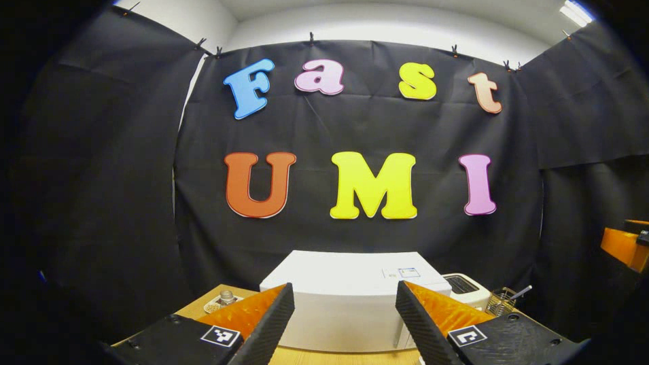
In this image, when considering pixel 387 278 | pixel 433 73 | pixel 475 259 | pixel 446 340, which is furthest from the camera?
pixel 433 73

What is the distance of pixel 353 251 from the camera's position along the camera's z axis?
2.544 ft

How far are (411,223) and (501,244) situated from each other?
469 millimetres

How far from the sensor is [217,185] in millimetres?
830

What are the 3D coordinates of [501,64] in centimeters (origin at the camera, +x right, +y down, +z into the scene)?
(110.4, -89.9, 85.0)

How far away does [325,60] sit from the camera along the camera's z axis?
907 mm

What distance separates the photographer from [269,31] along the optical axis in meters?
0.971

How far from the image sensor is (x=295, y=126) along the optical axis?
0.879 meters

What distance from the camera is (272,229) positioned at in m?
0.805

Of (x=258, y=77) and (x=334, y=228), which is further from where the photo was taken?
(x=258, y=77)

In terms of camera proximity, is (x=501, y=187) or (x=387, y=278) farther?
(x=501, y=187)

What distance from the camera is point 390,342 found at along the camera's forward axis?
1.096 ft

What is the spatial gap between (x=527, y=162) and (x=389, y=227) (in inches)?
30.83

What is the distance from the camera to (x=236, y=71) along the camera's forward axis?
92.6 cm

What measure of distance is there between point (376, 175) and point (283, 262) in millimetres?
505

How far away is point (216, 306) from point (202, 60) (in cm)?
131.4

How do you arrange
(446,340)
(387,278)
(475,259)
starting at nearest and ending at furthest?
(446,340)
(387,278)
(475,259)

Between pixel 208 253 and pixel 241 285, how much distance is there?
212mm

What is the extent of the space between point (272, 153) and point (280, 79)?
1.400 feet

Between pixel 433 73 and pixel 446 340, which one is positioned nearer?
pixel 446 340

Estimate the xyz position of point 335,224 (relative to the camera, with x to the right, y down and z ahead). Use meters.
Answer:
(0.039, 0.180, 0.804)

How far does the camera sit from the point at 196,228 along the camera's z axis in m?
0.802

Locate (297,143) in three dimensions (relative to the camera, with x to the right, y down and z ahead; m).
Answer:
(-0.113, -0.182, 0.869)
